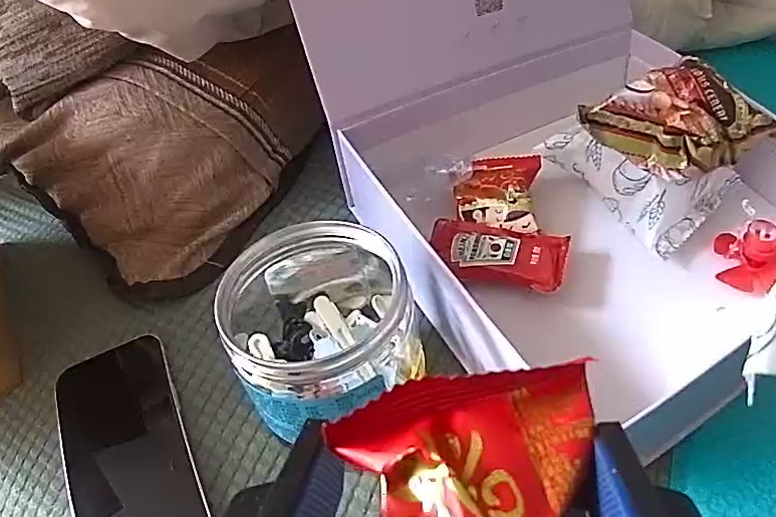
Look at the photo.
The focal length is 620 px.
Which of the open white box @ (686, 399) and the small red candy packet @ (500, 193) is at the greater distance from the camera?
The small red candy packet is farther.
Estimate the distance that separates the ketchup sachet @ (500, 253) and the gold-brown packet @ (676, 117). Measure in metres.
Looks like 0.112 m.
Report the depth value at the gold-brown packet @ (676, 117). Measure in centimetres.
I'd estimate 28.6 cm.
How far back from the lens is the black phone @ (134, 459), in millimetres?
Around 256 mm.
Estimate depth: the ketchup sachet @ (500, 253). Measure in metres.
The depth is 0.313 m.
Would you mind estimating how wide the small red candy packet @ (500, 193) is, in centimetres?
Around 4.3 cm, I'd say.
